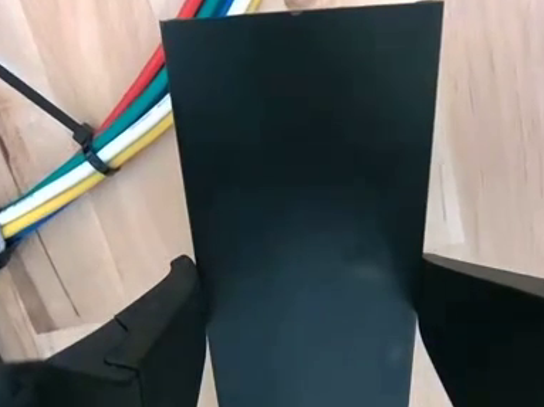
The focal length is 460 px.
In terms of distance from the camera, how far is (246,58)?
8.0 centimetres

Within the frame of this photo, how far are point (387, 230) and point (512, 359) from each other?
0.103ft

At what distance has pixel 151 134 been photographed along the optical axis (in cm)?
16.3

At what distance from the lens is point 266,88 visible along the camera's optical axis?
0.268ft

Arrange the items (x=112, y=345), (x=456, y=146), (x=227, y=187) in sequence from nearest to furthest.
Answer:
1. (x=112, y=345)
2. (x=227, y=187)
3. (x=456, y=146)

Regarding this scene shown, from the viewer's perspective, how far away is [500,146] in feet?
0.528

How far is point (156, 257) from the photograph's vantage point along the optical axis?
178 mm

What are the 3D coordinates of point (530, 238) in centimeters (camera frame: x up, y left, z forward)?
(-1.3, -9.5, 17.0)

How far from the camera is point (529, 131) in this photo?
159 mm

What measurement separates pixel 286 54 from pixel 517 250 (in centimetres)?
13.5

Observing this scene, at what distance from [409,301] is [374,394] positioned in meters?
0.027

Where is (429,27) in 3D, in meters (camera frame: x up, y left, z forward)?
(0.030, -0.027, 0.077)

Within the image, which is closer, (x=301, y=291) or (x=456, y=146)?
(x=301, y=291)

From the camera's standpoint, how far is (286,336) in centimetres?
10.4

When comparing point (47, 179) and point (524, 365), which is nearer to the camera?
point (524, 365)

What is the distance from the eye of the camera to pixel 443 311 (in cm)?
9.2

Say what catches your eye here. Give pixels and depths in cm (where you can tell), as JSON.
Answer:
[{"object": "flat bar", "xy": [304, 207], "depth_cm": 9.1}, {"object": "cables", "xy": [142, 99]}]
